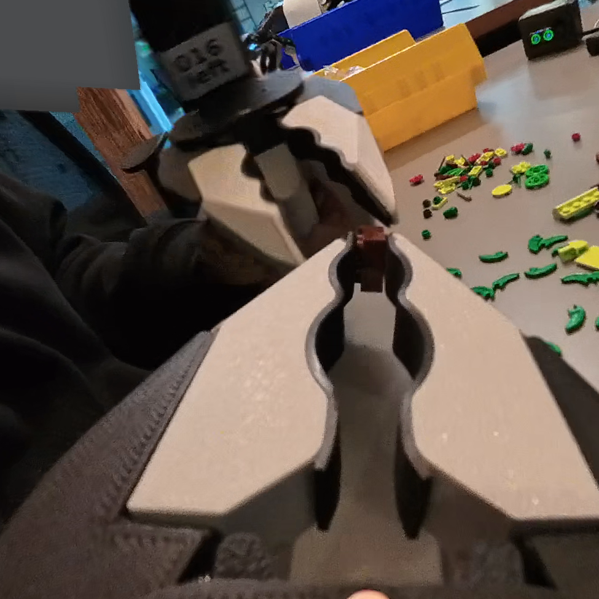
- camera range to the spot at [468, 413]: 7.5 cm.
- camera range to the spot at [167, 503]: 6.9 cm.
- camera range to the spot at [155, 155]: 118.8 cm.
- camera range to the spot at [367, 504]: 21.3 cm.
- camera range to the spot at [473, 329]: 9.2 cm.
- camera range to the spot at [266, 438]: 7.6 cm.
